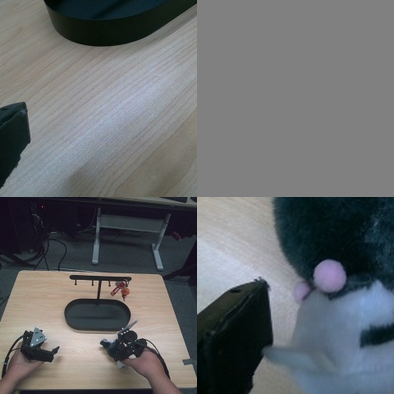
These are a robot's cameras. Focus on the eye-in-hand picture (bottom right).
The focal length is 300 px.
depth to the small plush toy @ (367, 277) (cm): 9.4
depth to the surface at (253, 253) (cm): 15.3
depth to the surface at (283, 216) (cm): 8.9
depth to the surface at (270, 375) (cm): 15.8
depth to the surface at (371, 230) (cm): 9.1
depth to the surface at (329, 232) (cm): 8.4
